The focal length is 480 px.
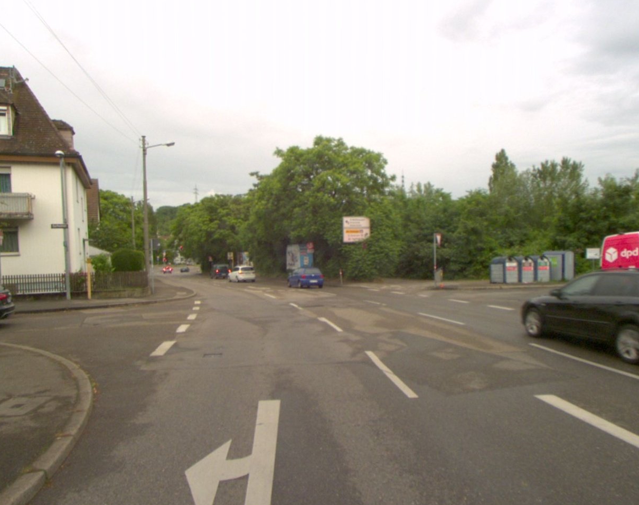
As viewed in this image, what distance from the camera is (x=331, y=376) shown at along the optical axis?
23.9 ft

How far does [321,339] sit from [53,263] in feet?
58.9

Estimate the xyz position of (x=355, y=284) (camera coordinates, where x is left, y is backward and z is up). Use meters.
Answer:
(-2.42, -32.51, -2.21)

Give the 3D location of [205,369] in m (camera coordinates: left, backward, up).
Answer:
(1.92, -7.89, -1.97)

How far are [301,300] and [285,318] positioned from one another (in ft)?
21.6

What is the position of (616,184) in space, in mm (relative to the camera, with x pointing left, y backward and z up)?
(-19654, -33292, 4425)

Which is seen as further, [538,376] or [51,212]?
[51,212]

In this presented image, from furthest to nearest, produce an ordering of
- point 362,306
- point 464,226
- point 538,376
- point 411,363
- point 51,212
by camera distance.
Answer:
point 464,226, point 51,212, point 362,306, point 411,363, point 538,376

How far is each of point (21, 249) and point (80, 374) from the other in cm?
1808

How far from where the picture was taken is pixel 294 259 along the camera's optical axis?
48895 millimetres

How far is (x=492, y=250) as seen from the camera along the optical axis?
37320 millimetres

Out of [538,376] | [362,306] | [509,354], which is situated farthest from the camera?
[362,306]

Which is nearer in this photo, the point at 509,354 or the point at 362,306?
the point at 509,354

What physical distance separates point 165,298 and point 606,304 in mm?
18832

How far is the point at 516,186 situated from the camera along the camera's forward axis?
42.9m

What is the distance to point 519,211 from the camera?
128 ft

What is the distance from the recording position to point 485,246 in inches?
1459

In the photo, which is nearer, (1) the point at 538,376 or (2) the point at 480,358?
(1) the point at 538,376

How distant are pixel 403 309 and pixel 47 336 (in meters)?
11.4

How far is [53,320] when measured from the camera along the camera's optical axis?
15050mm

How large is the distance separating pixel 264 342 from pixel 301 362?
234 cm

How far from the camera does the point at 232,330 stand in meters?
12.6

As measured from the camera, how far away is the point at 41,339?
1136 cm
